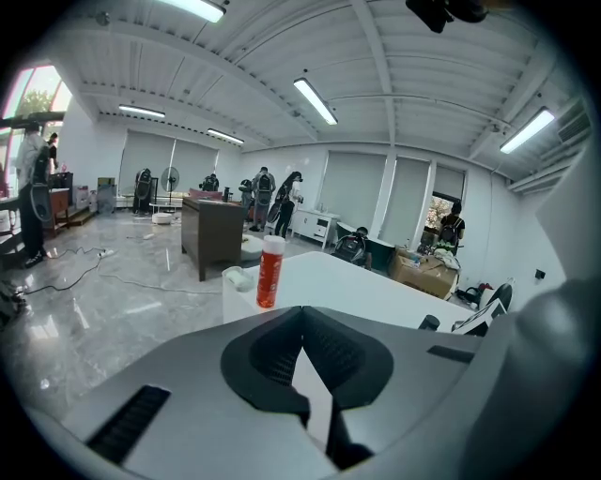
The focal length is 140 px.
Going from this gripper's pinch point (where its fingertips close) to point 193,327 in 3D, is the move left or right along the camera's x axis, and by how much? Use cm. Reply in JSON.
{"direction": "left", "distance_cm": 81.2}

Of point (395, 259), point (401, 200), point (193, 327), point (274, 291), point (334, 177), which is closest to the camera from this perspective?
point (274, 291)

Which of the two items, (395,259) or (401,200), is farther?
(401,200)

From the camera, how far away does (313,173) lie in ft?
14.680

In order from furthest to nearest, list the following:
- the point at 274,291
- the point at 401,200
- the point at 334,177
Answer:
the point at 334,177, the point at 401,200, the point at 274,291

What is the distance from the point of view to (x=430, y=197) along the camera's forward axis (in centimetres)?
280.0

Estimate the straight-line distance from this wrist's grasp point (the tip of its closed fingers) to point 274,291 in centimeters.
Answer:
34.2

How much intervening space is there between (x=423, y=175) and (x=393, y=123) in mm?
1630

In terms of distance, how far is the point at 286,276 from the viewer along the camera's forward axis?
0.736 m

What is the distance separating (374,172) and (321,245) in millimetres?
2596

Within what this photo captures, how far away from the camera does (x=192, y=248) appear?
1.387 m

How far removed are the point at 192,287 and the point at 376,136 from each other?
192.37 inches

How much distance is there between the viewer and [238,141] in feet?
14.244

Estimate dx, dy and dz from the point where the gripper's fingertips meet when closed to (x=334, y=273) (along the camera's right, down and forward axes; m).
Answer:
(0.202, 0.170, 0.764)

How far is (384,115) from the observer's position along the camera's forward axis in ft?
7.364

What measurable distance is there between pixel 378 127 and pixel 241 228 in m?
3.883

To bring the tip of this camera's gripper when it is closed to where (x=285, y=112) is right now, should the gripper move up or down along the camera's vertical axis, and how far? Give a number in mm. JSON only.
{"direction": "up", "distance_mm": 2951}

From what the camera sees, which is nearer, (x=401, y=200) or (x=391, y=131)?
(x=391, y=131)

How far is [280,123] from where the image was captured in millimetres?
3590

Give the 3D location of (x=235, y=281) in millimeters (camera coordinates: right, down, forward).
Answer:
(-238, 157, 472)

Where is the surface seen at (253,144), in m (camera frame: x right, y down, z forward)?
(-2.175, -4.200, 5.546)

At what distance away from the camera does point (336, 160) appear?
413.5 centimetres

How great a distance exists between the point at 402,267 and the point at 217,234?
2509 mm

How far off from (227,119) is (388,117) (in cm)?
445.6

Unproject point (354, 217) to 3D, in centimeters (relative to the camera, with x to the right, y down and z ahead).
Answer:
(153.2, -61.3, 396.3)

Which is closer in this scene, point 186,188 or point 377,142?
point 377,142

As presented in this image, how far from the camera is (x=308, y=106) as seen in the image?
2.603m
